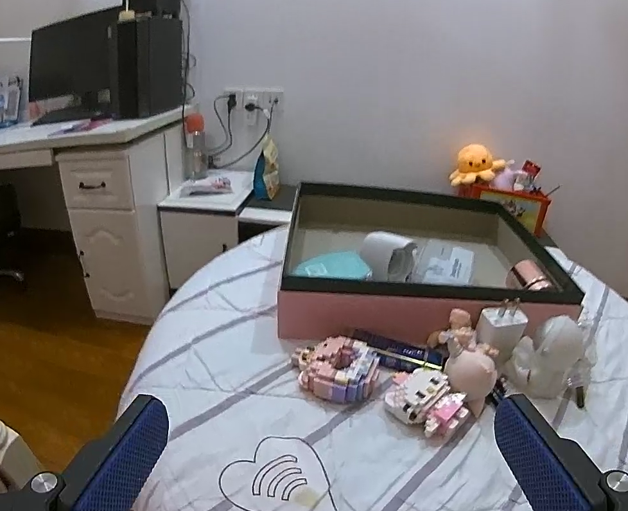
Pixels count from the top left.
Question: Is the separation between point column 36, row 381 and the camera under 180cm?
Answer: Yes.

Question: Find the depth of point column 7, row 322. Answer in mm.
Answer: 1303

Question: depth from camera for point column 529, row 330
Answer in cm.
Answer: 32

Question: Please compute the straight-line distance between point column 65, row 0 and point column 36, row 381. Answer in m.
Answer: 1.69

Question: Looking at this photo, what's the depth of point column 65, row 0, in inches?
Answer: 52

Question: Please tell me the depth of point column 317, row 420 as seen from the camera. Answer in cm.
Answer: 25

